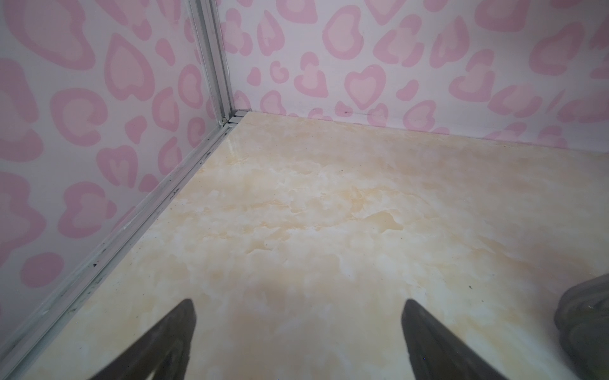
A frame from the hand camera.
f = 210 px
- Need the closer of point [421, 79] and point [49, 171] to the camera.
- Point [49, 171].
- Need the closer of point [488, 100] and point [388, 259] to the camera.
- Point [388, 259].
- What's the distance from my viewpoint to point [188, 81]?
- 15.2 inches.
- From the viewpoint of this shot, is point [376, 57] under 30 inches away? Reply YES or NO.
- YES.
- Q: distance between point [188, 81] and point [387, 58]?
- 13.9 inches.
- How far from the camera would you say point [387, 58] is?
- 14.4 inches.
